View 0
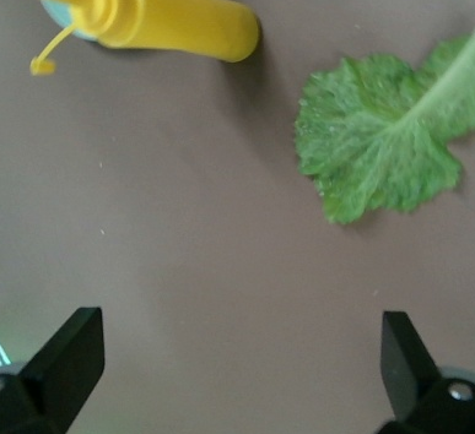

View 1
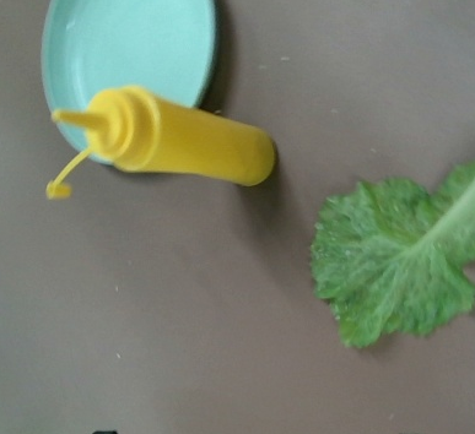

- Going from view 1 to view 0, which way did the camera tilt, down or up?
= down
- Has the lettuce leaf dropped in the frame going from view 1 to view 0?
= no
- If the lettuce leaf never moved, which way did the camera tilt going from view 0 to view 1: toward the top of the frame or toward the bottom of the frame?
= toward the top of the frame
